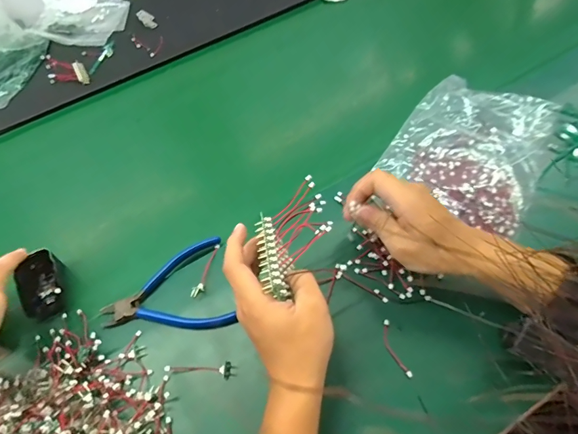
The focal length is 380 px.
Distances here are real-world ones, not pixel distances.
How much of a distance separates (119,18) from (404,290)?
0.752m

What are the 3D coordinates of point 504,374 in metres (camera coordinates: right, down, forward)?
(0.192, 0.140, 0.341)

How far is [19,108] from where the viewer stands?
2.098ft

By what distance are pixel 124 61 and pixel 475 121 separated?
0.583 m

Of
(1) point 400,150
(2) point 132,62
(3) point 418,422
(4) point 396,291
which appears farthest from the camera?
(2) point 132,62

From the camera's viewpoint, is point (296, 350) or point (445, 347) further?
point (445, 347)

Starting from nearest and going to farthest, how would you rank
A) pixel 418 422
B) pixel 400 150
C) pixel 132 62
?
pixel 418 422 < pixel 400 150 < pixel 132 62

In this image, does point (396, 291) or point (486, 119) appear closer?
point (396, 291)

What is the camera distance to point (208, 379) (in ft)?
1.214

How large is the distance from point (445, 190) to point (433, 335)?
0.160m

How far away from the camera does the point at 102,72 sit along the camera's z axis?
671mm

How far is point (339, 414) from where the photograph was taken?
0.354 metres

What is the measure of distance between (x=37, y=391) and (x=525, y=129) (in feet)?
2.028

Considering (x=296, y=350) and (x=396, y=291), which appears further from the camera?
(x=396, y=291)

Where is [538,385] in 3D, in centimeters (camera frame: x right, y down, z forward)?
(21.6, 14.6, 33.2)

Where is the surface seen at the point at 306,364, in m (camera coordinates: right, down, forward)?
(0.014, 0.114, 0.296)

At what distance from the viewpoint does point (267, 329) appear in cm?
29.8

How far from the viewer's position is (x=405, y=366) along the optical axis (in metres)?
0.358

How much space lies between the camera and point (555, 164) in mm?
469

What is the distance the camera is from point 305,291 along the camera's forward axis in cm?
31.3

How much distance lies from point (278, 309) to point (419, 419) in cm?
17.3

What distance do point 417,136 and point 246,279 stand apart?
12.04 inches

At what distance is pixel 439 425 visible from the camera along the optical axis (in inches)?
13.41
